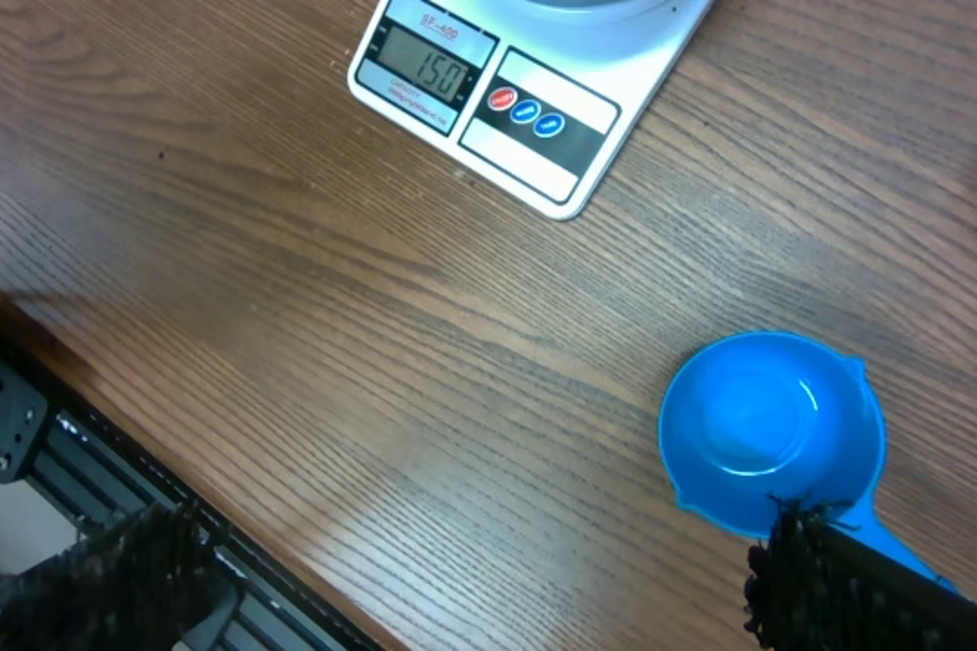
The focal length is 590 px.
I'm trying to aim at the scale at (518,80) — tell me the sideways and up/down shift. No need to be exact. 16 millimeters to the right; 60 millimeters up
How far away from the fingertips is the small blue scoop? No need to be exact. 239 millimeters
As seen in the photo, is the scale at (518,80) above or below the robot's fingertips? above
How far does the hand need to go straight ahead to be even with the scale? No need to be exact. 252 millimeters
